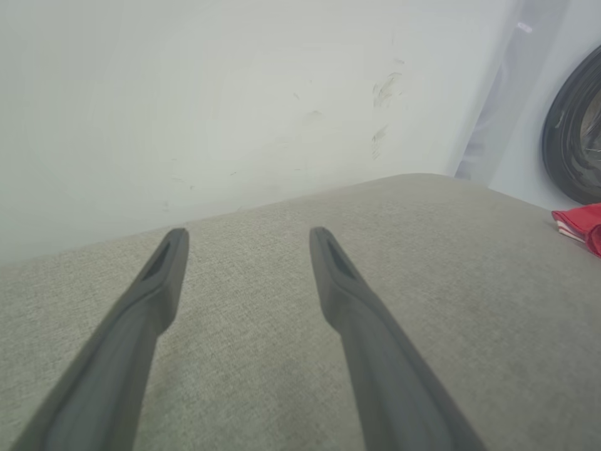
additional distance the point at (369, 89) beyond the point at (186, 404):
46.2 centimetres
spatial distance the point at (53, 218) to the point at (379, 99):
58.6 centimetres
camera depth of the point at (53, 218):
31.5 centimetres
